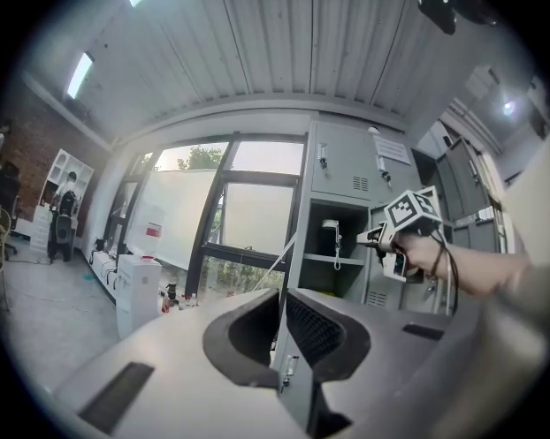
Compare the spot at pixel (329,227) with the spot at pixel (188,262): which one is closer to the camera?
spot at pixel (329,227)
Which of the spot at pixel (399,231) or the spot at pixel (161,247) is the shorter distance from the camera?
spot at pixel (399,231)
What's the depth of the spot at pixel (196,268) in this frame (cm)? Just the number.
117.8
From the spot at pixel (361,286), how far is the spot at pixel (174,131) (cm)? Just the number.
285.2
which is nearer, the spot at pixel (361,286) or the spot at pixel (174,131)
spot at pixel (361,286)
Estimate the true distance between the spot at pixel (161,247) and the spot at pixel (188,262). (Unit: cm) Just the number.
51.9
